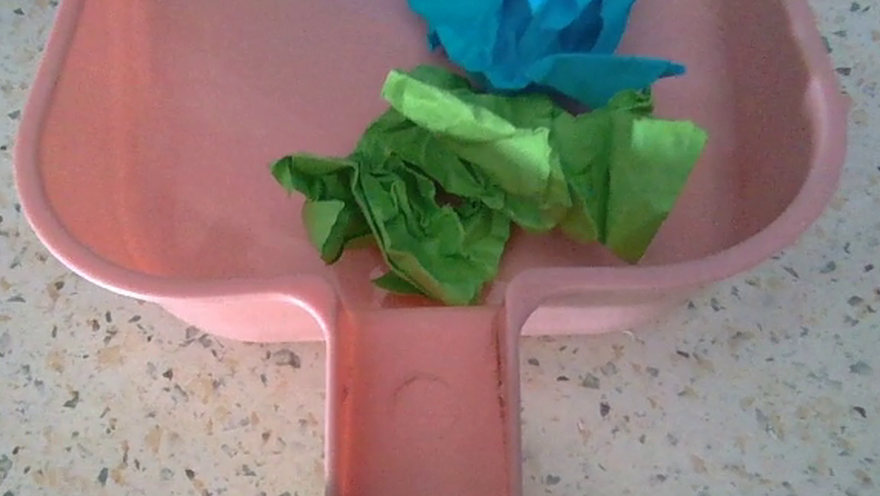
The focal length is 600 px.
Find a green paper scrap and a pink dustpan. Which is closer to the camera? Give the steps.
Green paper scrap: at (459, 162), depth ≈ 10.9 cm
Pink dustpan: at (186, 76), depth ≈ 13.7 cm
Compare the depths: 10.9 < 13.7
Closer: green paper scrap
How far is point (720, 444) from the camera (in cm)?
11.1
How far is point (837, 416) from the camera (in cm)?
11.1
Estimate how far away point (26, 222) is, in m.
0.132
